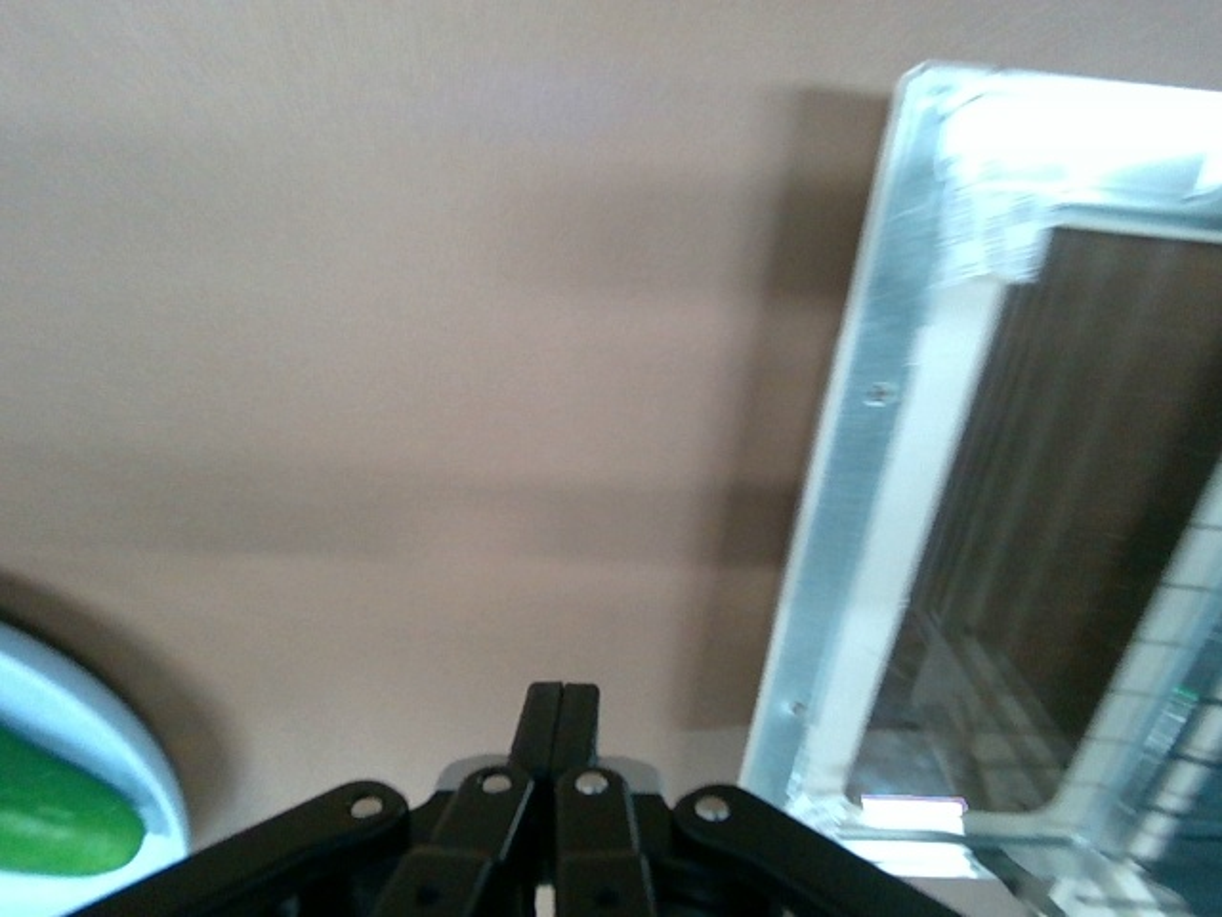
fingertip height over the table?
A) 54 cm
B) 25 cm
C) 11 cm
C

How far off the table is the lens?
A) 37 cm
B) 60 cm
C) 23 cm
C

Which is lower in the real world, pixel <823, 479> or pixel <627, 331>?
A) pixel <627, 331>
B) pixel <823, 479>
A

